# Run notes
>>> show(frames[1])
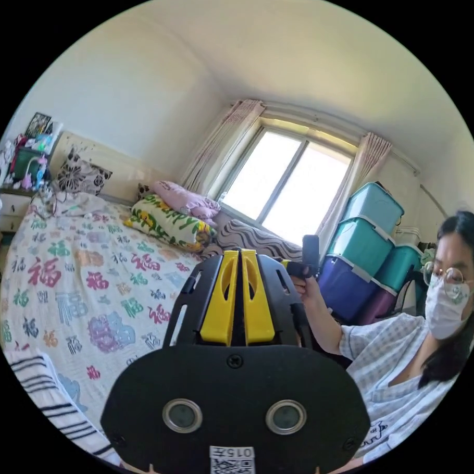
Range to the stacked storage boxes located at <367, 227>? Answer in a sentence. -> The estimated depth of the stacked storage boxes located at <367, 227> from the camera is 2.4 feet.
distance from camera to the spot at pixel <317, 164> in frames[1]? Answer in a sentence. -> The range from the camera to the spot at pixel <317, 164> in frames[1] is 5.5 feet.
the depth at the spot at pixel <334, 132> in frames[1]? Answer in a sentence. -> The range from the camera to the spot at pixel <334, 132> in frames[1] is 4.5 feet.
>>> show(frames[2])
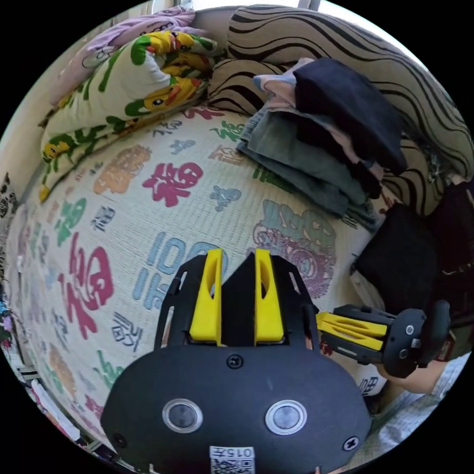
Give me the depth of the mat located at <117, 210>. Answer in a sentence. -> The range from the camera to the mat located at <117, 210> is 0.9 feet.
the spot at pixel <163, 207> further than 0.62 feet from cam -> yes
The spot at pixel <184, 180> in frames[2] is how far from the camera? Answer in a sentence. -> The spot at pixel <184, 180> in frames[2] has a depth from the camera of 1.0 feet.
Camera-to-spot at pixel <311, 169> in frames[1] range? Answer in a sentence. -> The z-distance from the camera to the spot at pixel <311, 169> in frames[1] is 5.6 feet.
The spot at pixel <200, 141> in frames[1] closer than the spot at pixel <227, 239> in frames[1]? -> no
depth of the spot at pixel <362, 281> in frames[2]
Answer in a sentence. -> The spot at pixel <362, 281> in frames[2] has a depth from the camera of 0.7 feet.
